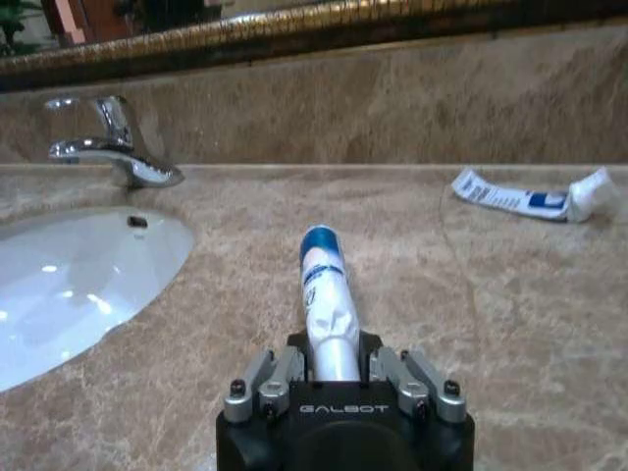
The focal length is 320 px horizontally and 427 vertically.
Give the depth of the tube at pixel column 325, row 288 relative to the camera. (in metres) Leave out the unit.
0.219
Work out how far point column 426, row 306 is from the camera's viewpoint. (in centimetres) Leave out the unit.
25.8
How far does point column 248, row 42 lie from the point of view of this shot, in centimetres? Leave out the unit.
49.5
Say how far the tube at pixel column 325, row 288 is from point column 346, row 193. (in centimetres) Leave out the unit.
23.3
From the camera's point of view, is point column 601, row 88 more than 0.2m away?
Yes
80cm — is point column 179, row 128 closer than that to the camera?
Yes
